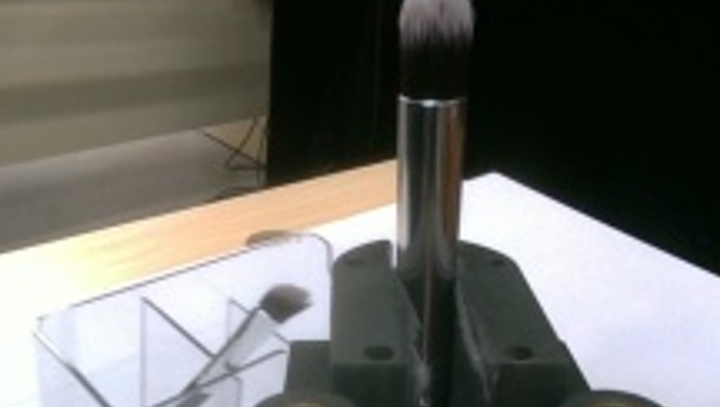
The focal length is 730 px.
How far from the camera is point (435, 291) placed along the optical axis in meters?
0.094

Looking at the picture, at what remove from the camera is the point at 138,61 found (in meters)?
1.647

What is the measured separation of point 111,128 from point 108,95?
81 millimetres

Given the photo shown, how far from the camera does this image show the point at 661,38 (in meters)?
1.172

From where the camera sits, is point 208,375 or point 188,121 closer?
point 208,375

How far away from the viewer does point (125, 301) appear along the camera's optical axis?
10.14 inches

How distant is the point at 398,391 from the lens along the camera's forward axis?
78 mm

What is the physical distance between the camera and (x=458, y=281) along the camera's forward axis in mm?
96

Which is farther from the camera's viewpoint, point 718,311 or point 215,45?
point 215,45

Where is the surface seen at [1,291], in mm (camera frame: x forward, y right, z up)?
(446, -224, -55)

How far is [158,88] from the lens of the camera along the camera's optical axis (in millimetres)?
1716

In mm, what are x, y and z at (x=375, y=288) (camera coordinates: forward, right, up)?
(95, 2, -11)

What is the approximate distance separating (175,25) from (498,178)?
1202 millimetres

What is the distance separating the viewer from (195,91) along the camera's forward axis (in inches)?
70.94

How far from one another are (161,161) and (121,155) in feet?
0.389

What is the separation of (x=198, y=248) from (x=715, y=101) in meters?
0.900

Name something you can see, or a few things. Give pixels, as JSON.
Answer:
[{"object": "makeup brush", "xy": [431, 158]}]

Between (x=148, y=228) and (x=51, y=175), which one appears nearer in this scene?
(x=148, y=228)
